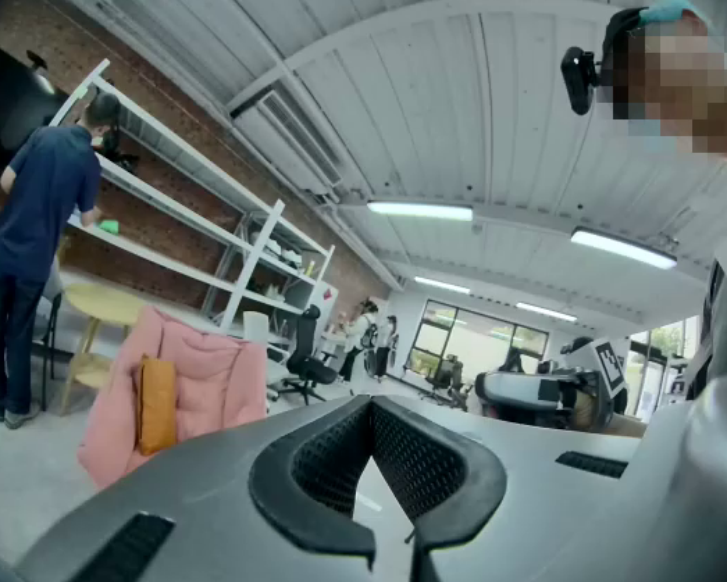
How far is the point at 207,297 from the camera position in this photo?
2.061 metres

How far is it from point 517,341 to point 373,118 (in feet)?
19.169

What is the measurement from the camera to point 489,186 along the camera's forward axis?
72.48 inches

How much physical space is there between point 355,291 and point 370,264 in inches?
28.29

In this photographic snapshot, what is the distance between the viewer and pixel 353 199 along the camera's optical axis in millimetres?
2957

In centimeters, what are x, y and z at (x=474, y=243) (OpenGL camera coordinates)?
(173.5, 74.2, -302.0)

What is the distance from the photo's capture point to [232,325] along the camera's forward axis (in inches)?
79.19

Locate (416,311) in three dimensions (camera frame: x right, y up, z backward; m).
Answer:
(1.526, -0.603, -5.936)

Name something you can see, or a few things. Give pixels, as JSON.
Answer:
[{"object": "pillow", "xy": [157, 404]}]

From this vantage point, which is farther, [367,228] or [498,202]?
[367,228]

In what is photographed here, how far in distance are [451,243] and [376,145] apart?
2.053 metres

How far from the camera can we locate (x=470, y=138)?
1.445 m

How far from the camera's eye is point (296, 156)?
2.040 meters

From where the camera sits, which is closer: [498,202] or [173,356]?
[173,356]

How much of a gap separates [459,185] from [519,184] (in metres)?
0.622

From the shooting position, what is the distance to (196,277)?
148.7 centimetres

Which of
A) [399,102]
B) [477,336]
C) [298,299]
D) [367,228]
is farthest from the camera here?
[477,336]

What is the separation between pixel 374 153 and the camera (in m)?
2.044
